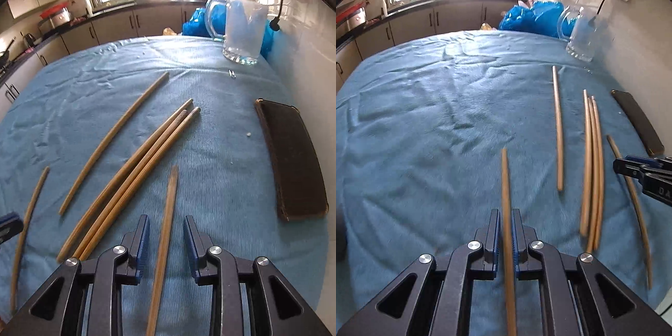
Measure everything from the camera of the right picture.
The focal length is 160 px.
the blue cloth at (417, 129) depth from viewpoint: 16.0 cm
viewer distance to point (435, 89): 19.1 cm
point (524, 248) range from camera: 7.0 cm
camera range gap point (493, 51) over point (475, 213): 12.6 cm
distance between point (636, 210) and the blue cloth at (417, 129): 29.2 cm
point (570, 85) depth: 23.5 cm
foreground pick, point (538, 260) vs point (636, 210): Point (538, 260)
